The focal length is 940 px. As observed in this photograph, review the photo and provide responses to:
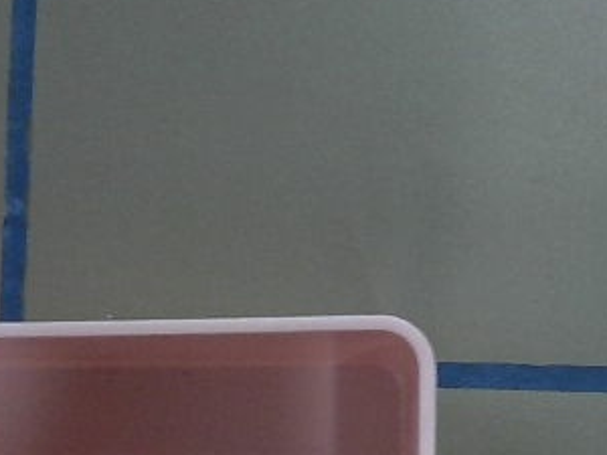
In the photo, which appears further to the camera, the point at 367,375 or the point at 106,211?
the point at 106,211

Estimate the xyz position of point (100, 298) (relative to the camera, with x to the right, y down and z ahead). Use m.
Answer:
(-0.079, 0.028, 0.370)

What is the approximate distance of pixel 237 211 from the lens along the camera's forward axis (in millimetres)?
369

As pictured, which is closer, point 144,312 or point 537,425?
point 537,425

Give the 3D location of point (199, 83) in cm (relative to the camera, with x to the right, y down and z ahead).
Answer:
(-4.1, -5.6, 37.9)

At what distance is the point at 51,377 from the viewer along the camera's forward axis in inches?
14.40

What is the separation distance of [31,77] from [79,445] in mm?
148

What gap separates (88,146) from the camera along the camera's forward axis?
381mm

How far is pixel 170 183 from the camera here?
0.374 metres

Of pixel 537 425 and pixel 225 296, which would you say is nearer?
pixel 537 425

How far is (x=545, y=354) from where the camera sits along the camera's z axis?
1.132 ft

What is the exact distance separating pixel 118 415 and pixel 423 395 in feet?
0.505

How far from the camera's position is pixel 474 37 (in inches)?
14.49

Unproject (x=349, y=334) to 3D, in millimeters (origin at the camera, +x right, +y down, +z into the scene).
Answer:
(13, 31, 268)

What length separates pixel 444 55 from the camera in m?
0.369

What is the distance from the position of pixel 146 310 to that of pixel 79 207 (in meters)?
0.049

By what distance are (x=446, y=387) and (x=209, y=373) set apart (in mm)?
91

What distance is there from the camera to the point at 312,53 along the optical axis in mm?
375

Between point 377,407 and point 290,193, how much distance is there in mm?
90

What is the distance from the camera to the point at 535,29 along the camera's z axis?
1.200 ft
